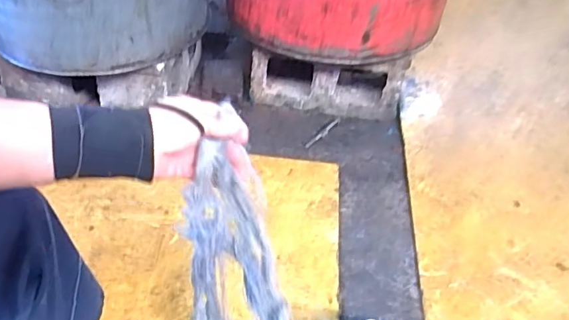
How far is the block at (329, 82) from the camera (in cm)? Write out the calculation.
Edges: (249, 78), (401, 89)
Real size ≈ 39.8 cm
Apparent size = √((401 - 249)² + (89 - 78)²) = 152 px
Focal length ≈ 510 px
Distance from the camera = focal length · real size / apparent size = 510 · 39.8 / 152 = 133.5 cm
